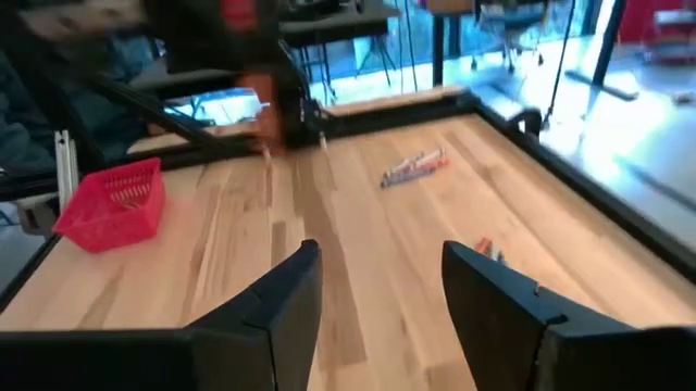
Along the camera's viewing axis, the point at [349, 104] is 79 cm out.
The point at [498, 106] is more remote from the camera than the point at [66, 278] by 230 cm.
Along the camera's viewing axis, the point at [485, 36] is 351 cm out.
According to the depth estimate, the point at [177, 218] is 52 cm from the camera.
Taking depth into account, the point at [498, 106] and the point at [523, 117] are 236 cm apart.
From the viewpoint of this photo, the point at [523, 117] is 60 cm away.
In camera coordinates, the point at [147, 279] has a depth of 43 cm.
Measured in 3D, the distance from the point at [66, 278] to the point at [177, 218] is 15 cm.
